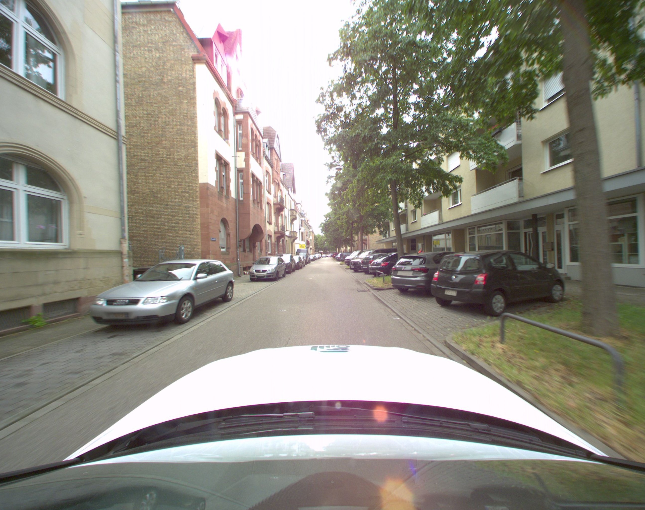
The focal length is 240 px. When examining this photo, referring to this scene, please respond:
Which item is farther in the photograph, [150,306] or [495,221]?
[495,221]

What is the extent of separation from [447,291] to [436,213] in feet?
52.9

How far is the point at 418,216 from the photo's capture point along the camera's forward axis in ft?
83.3

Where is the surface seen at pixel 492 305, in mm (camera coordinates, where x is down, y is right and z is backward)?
(1153, 3727, -5423)

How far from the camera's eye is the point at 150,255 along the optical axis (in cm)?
1335

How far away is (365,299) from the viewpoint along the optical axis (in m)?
8.10

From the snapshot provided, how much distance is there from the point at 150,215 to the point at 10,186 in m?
8.82

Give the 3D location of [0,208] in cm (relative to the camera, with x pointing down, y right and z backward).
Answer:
(-97, -708, -524)

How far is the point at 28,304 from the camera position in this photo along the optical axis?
17.1 ft

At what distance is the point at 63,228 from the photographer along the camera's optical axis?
251 inches

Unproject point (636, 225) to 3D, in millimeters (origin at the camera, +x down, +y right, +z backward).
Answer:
(-862, 9735, -7581)

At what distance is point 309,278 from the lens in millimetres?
16084

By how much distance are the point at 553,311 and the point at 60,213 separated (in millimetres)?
12130

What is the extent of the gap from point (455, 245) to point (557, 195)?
10.1m

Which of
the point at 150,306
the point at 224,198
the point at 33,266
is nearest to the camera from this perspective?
the point at 150,306

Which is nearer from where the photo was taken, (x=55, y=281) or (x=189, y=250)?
(x=55, y=281)

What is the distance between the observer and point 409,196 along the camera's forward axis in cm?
1533

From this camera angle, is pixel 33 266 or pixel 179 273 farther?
pixel 179 273

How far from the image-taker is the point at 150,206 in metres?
13.4

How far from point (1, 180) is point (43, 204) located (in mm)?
1104

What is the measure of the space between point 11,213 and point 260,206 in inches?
618

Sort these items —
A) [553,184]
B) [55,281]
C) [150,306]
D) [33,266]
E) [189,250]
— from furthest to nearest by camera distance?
[189,250], [553,184], [55,281], [33,266], [150,306]

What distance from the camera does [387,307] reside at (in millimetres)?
6965
